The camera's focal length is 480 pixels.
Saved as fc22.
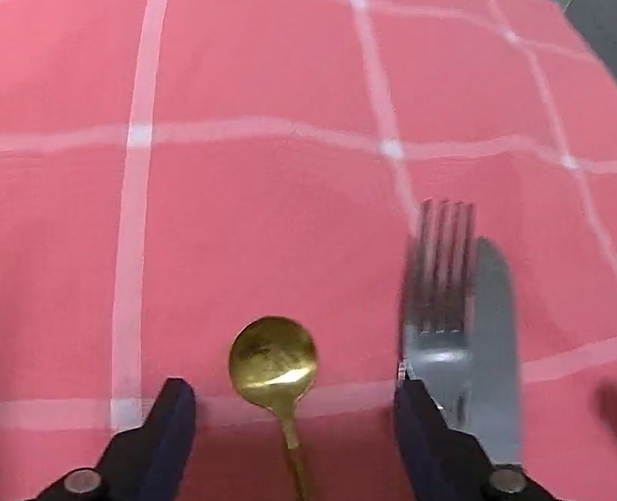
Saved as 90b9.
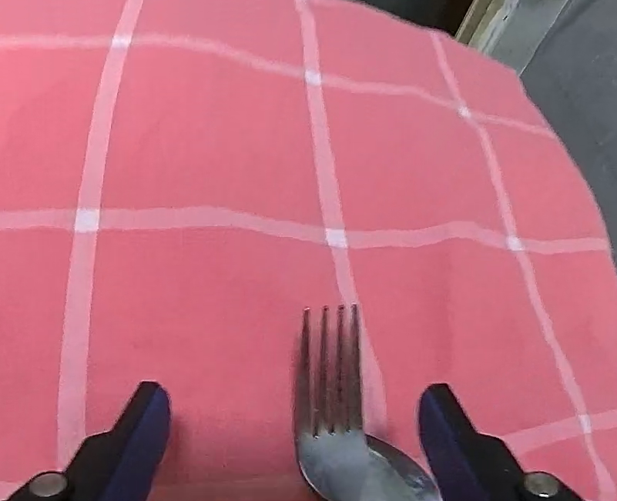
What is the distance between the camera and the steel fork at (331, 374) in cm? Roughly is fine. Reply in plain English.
About 16 centimeters from the camera.
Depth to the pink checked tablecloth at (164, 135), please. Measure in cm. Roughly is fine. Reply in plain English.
20 centimeters.
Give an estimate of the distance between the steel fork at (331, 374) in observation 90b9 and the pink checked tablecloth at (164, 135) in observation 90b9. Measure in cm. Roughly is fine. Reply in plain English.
I get 12 centimeters.
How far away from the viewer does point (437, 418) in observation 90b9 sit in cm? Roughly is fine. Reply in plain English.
That's 10 centimeters.
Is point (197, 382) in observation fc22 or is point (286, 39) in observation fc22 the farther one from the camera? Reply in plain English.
Looks like point (286, 39) in observation fc22.
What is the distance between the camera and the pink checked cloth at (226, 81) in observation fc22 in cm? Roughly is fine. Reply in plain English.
I'd estimate 19 centimeters.
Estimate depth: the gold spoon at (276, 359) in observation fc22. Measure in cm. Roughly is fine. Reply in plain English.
Depth: 14 centimeters.
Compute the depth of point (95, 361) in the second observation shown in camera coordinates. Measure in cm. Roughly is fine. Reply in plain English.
The depth is 15 centimeters.
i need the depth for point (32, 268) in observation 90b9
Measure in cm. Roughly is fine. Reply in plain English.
15 centimeters from the camera.
